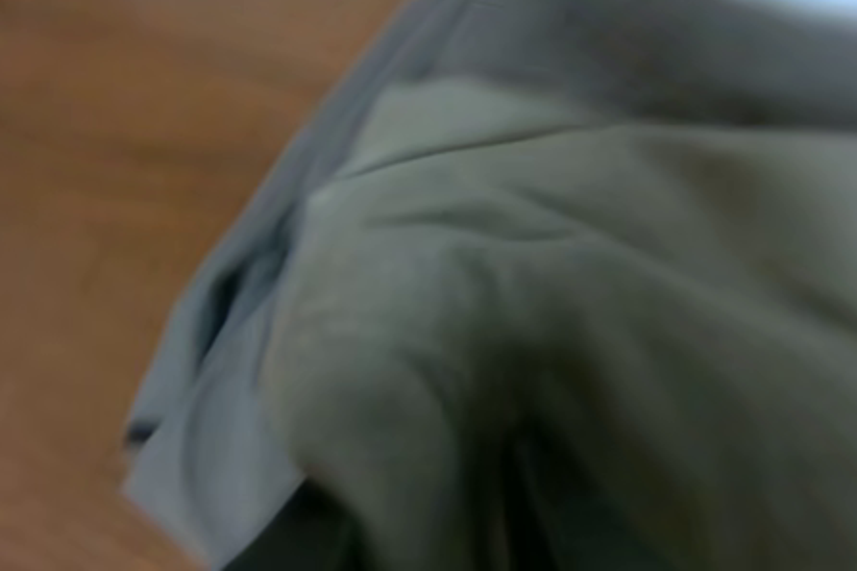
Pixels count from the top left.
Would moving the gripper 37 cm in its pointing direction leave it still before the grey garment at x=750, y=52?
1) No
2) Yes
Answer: 1)
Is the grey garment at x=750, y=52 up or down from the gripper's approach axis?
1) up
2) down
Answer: 1)
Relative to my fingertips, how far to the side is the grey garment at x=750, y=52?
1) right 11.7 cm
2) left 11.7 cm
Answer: 1)
